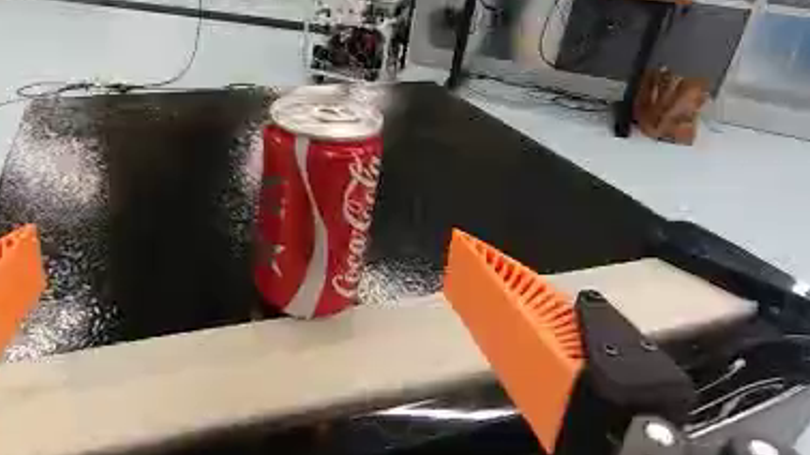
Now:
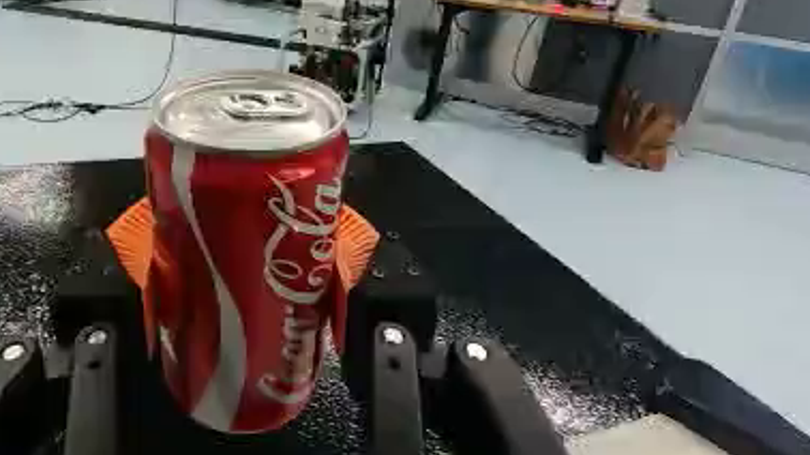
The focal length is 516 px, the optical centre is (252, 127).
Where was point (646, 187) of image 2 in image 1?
[674, 158]
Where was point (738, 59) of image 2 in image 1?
[770, 30]
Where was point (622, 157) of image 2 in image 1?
[650, 132]
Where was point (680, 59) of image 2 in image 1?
[710, 31]
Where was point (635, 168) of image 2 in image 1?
[663, 142]
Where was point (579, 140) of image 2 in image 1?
[606, 116]
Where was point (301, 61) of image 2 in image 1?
[325, 41]
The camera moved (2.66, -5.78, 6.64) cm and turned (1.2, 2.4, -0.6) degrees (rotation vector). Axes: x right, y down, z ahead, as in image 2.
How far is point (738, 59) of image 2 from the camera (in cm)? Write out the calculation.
In image 1: (770, 30)
Lens distortion: too large to triangulate
Depth by eye: about 280.4 cm
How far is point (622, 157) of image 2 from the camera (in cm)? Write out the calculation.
In image 1: (650, 132)
Lens distortion: small
With the camera's turn undone = (650, 132) rotated by (-1.2, -2.4, 0.6) degrees = (617, 146)
Disparity in y = 146 - 157 = -11 px
Pixels from centre = 146 - 127 = 19 px
Depth = (focal length * move down - pixels from centre * move ahead) / disparity = (516 * (-5.78) - 19 * 6.64) / (-11) = (-2982.48 - 126.16) / (-11) = -3108.64 / (-11) = 282.6 cm
